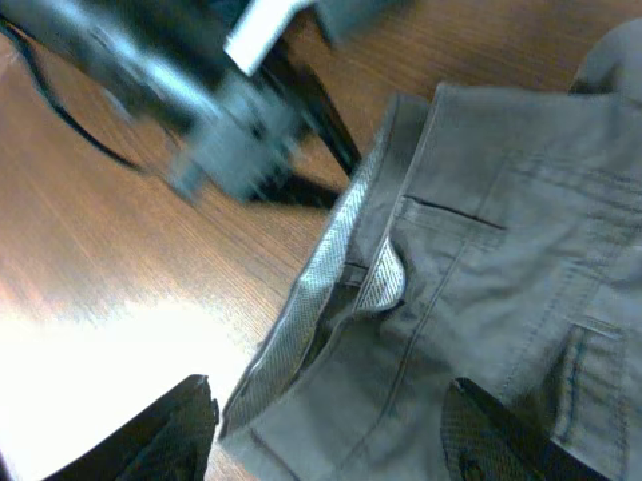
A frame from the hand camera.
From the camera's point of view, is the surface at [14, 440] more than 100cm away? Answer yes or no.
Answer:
no
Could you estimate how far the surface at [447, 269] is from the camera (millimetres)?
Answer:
Approximately 207mm.
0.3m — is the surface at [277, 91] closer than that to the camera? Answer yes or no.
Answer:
yes
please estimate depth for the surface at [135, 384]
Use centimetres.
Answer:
I'd estimate 35.8cm.
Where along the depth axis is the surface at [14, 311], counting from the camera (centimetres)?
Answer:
That's 46.5cm.
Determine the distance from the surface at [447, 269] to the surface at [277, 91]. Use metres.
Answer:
I'd say 0.113m.
